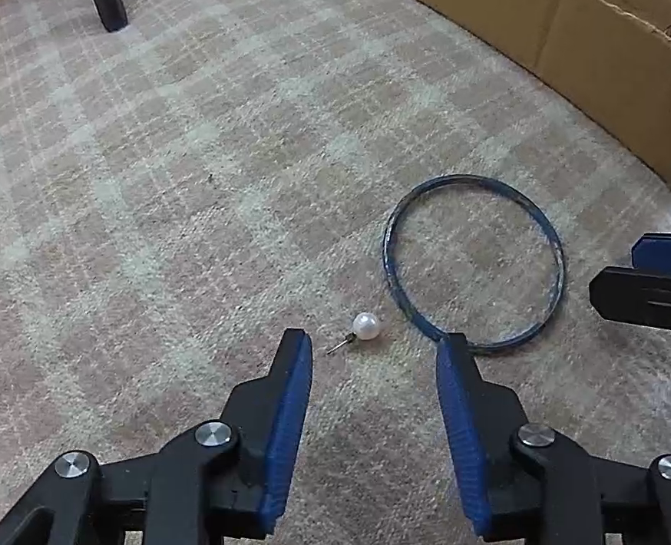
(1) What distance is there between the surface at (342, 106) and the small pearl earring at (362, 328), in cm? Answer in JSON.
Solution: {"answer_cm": 10.2}
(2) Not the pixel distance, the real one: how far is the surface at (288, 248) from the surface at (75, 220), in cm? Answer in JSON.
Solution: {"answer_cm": 8.8}
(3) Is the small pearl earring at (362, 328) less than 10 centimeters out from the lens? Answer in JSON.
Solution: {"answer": false}
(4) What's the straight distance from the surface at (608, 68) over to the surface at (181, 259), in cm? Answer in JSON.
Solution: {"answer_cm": 19.7}
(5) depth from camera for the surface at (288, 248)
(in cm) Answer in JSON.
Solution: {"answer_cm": 16.6}
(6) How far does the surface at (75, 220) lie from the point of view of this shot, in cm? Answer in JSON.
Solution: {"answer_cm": 16.8}
